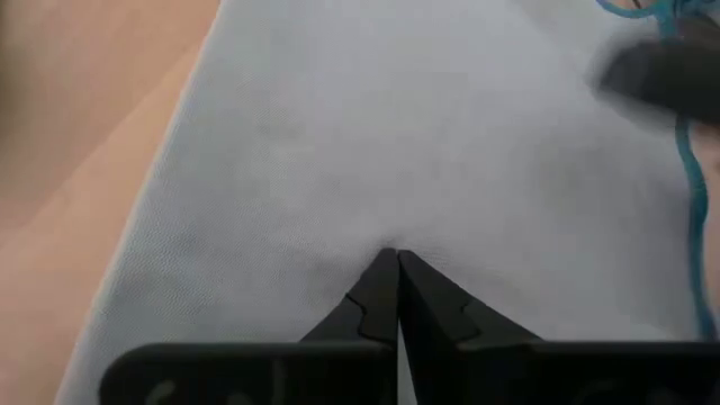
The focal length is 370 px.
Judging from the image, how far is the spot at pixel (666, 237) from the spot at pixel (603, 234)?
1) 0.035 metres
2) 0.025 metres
2
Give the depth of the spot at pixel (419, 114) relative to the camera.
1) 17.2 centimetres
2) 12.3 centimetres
2
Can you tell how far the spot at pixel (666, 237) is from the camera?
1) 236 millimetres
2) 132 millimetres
2
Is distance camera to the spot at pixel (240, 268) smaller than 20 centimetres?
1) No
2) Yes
2
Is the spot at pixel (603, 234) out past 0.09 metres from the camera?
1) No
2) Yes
2
